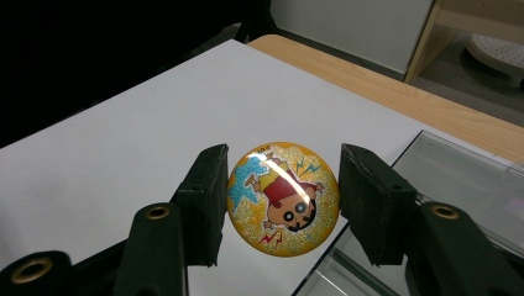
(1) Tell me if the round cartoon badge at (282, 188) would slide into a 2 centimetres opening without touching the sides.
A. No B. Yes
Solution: A.
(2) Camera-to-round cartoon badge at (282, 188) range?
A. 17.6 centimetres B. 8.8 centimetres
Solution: B.
